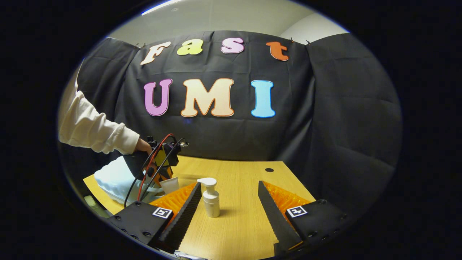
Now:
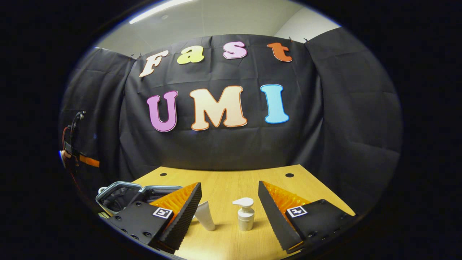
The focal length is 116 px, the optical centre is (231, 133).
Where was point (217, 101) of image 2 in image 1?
[208, 91]
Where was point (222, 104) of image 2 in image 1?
[211, 95]
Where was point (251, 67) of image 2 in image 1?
[245, 63]
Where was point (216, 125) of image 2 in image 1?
[204, 113]
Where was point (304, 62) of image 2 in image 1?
[300, 62]
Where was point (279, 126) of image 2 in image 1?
[265, 121]
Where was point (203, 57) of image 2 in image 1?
[201, 50]
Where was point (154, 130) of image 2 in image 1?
[147, 113]
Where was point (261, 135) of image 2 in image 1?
[246, 127]
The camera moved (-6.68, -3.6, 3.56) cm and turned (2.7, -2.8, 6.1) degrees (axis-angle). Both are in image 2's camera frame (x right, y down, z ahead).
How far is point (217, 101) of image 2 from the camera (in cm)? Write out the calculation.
Same point in image 1: (208, 91)
Lens distortion: too large to triangulate
Depth by eye ≈ 74.8 cm
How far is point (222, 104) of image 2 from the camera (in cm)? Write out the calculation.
Same point in image 1: (211, 95)
Lens distortion: too large to triangulate
Depth by eye ≈ 74.6 cm
